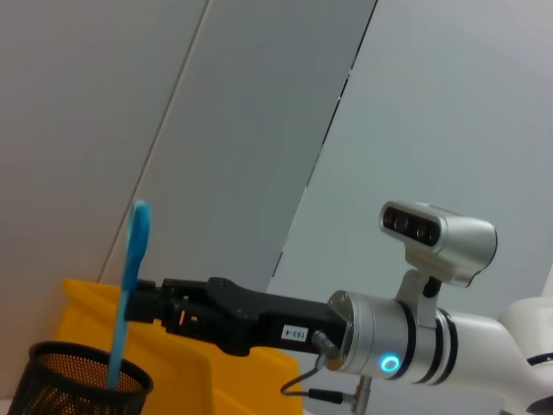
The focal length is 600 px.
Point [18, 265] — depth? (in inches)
20.3 in.
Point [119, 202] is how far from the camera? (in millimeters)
602 mm.
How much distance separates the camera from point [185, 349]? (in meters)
0.467 m.
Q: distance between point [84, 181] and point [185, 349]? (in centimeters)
19.0 cm.
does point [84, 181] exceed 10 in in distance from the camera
Yes.
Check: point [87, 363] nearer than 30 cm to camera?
No.
